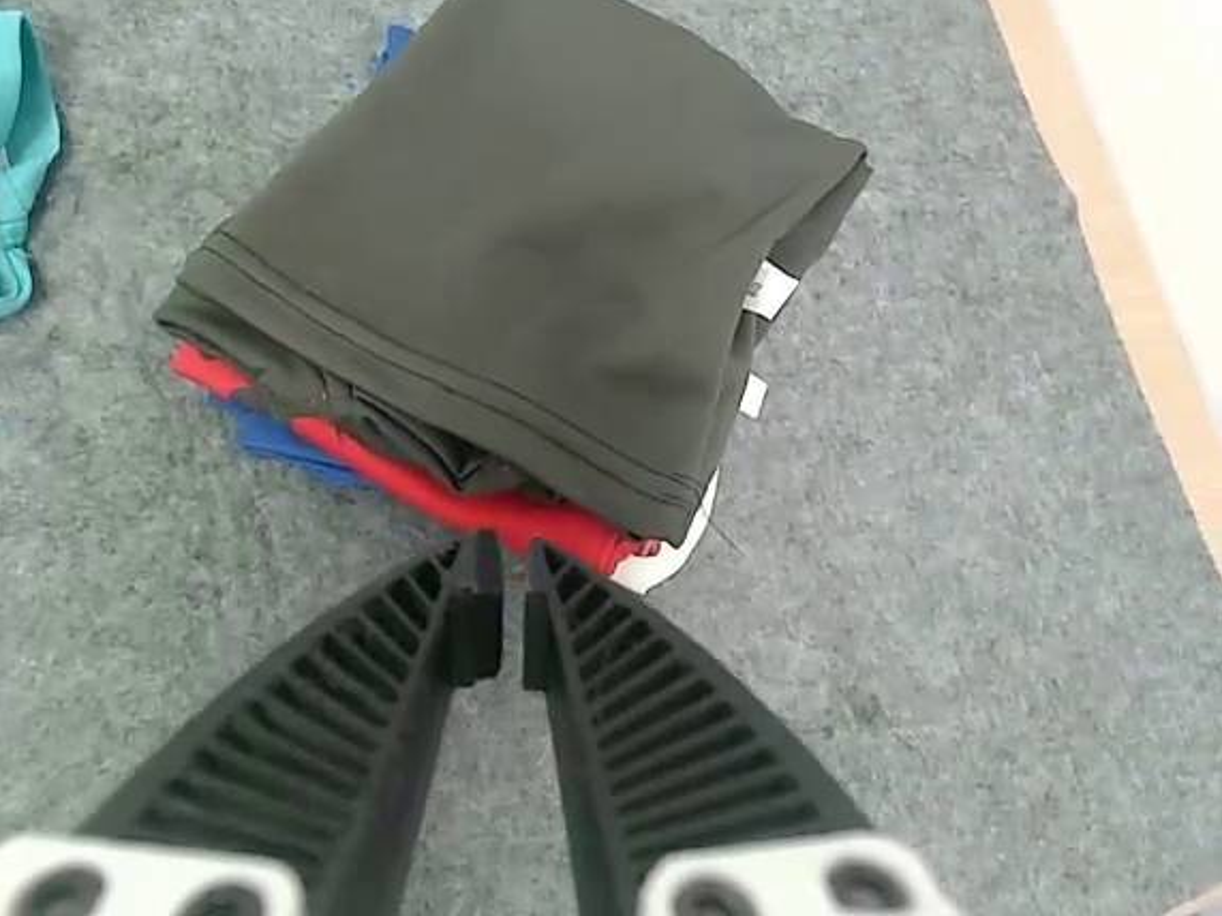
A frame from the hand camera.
Side to side, the width of the dark olive shirt seen at x=546, y=232 is about 142 millimetres.
Measured in 3D, the distance from the blue shirt seen at x=279, y=437 to the red shirt seen at x=396, y=471 is 41 millimetres.
